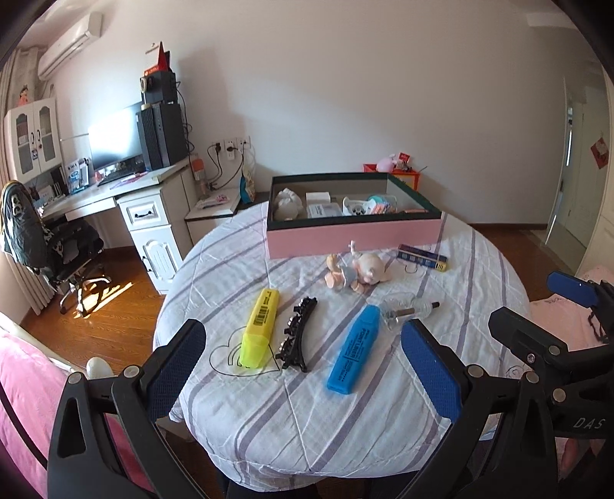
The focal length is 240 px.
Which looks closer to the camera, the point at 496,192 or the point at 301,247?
the point at 301,247

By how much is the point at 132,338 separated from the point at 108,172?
1.257 metres

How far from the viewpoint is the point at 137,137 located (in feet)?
3.630

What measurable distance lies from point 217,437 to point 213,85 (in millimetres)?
1628

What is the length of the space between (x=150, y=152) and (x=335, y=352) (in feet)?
4.404

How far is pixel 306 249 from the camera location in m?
0.346

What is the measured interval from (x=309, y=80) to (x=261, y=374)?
1526 mm

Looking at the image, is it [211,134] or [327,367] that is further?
[211,134]

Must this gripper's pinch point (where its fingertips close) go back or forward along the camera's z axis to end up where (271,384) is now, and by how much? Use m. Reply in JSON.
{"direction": "forward", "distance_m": 0.054}

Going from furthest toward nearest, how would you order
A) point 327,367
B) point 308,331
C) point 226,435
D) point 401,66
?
point 401,66, point 308,331, point 327,367, point 226,435

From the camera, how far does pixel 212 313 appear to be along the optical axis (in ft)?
0.844

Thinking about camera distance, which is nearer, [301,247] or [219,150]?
[301,247]

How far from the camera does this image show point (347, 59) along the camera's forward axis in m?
1.092

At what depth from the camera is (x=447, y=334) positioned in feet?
0.681

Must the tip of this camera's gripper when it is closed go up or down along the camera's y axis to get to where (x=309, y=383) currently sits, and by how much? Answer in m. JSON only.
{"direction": "down", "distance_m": 0.079}

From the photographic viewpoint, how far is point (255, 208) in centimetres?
50.2

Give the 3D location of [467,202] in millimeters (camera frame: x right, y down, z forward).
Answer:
(1442, -430, 1650)

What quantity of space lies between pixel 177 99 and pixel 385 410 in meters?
1.638

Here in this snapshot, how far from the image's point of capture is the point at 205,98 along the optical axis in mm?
1176

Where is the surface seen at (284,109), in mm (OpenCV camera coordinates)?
(-107, -884, 1266)

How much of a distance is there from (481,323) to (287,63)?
155.6 cm

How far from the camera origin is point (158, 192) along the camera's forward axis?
0.950 metres

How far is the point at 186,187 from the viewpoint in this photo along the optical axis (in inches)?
48.30

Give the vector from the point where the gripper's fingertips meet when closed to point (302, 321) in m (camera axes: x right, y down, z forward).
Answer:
(0.002, 0.037, 0.106)

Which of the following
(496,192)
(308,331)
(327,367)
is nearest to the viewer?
(327,367)

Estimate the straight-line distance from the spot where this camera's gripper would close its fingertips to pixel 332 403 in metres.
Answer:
0.099

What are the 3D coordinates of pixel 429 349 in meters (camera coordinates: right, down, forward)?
(0.051, 0.039, 0.078)
